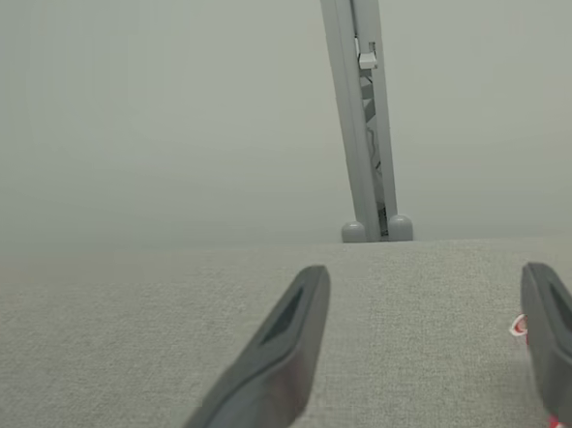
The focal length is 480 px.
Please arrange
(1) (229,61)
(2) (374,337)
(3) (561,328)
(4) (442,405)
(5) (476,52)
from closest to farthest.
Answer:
1. (3) (561,328)
2. (4) (442,405)
3. (2) (374,337)
4. (5) (476,52)
5. (1) (229,61)

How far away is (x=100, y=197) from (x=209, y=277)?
1.582 ft

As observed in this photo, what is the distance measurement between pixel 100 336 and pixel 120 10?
1.619 ft

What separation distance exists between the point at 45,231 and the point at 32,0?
0.363 metres

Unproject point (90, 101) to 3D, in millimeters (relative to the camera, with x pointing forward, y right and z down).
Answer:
(788, -270, -160)

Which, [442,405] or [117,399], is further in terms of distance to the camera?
[117,399]

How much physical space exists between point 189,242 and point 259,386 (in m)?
0.790

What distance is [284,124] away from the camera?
72.2cm

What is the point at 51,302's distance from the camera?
1.477 feet

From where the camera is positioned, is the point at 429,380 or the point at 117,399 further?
the point at 117,399

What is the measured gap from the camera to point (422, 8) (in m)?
0.606

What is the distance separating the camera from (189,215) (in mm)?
831

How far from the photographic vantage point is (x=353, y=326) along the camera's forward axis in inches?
13.15

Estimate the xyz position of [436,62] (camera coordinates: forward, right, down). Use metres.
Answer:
(0.627, 0.200, -0.207)

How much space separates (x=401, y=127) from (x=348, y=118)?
0.249 ft

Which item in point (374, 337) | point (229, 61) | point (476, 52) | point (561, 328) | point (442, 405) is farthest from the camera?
point (229, 61)

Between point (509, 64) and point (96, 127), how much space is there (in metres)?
0.603

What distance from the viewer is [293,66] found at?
2.238ft

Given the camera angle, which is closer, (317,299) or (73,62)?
(317,299)

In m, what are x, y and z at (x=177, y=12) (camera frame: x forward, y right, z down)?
(0.696, -0.135, -0.265)

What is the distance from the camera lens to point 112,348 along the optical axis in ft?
1.207

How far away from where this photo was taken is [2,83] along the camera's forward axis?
814 mm

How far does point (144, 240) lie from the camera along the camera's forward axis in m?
0.874
